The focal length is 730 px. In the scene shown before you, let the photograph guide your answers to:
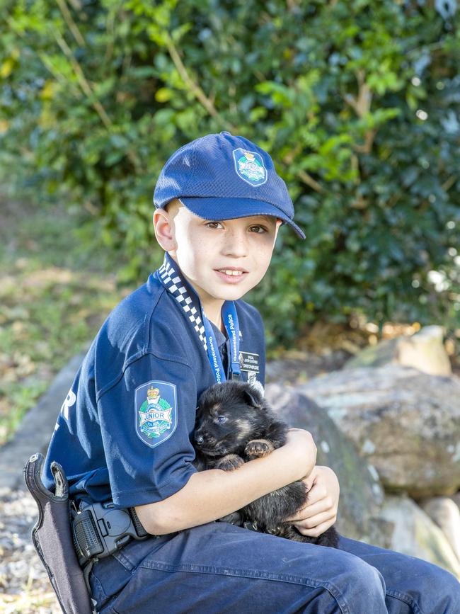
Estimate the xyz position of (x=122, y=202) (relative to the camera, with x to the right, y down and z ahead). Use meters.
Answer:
(-1.02, -0.99, 6.91)

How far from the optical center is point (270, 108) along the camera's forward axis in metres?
6.17

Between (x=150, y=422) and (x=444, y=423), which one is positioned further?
(x=444, y=423)

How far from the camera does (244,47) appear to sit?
5.91 metres

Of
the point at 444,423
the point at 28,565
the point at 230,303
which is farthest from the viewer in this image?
the point at 444,423

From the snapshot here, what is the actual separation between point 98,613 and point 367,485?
238 cm

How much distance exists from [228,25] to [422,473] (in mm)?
3659

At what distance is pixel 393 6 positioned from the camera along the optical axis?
5422 millimetres

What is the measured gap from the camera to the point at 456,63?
588cm

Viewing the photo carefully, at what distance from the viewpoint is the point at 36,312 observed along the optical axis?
798 cm

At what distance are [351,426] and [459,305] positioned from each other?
2226mm

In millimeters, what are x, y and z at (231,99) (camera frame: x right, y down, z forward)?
(9, -1666, 5852)

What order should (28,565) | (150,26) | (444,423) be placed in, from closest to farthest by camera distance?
1. (28,565)
2. (444,423)
3. (150,26)

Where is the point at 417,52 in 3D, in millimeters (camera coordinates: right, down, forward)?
(1447, -1957, 5609)

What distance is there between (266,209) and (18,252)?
331 inches

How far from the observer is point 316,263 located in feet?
20.3

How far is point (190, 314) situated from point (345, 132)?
3747 millimetres

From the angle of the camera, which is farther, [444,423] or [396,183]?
[396,183]

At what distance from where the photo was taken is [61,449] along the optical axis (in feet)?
7.91

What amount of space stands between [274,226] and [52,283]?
6.87 meters

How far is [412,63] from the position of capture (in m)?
5.76

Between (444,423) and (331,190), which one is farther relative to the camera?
(331,190)

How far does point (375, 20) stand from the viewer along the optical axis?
553 centimetres
